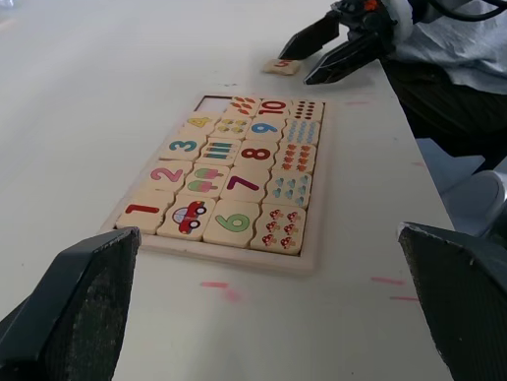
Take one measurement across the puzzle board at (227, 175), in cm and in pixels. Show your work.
Real size ≈ 12.6 cm
Endpoints: (146, 165), (324, 188)
Size in pixels = √((324 − 146)² + (188 − 165)²) = 179 px
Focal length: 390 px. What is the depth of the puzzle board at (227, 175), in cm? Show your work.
Depth = focal length × real size / size in pixels = 390 × 12.6 / 179 = 27.5 cm
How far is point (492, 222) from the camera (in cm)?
38.0
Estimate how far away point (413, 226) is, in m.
0.097
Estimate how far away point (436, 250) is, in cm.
8.5
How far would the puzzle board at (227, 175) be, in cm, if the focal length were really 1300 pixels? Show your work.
Depth = focal length × real size / size in pixels = 1300 × 12.6 / 179 = 91.5 cm
